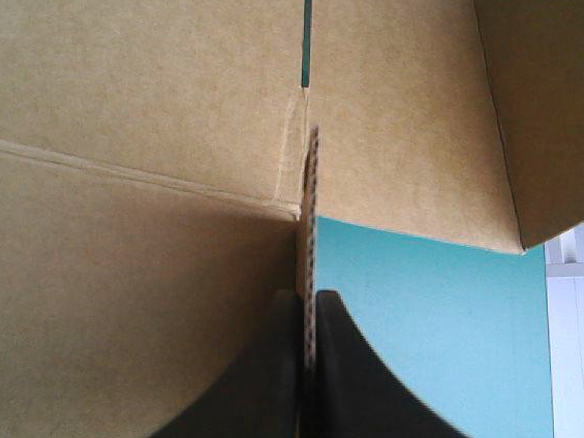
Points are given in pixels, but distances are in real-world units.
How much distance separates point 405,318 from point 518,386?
145 mm

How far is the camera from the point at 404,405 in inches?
2.98

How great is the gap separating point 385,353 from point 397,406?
287mm

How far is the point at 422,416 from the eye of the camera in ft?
0.239

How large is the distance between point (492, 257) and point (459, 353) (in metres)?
0.090

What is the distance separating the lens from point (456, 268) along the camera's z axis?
0.404 metres

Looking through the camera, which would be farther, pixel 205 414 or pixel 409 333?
pixel 409 333

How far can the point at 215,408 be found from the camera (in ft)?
0.243

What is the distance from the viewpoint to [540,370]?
0.456 metres

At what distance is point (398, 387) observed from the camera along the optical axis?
8.1 cm

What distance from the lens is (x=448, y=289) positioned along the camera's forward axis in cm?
39.5

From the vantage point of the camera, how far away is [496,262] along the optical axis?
0.435 m

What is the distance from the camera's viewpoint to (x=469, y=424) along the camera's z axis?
391 mm

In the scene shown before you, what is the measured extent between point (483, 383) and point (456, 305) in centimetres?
6.7

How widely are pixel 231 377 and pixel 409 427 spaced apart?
29mm

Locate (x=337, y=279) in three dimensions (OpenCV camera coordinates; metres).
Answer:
(0.030, 0.039, 0.333)

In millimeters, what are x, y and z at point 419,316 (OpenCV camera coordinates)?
(92, 71, 373)

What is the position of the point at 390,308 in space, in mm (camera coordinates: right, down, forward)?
(68, 62, 358)

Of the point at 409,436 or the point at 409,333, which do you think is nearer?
the point at 409,436

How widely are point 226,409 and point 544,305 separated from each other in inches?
18.33

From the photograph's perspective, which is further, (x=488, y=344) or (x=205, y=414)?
(x=488, y=344)
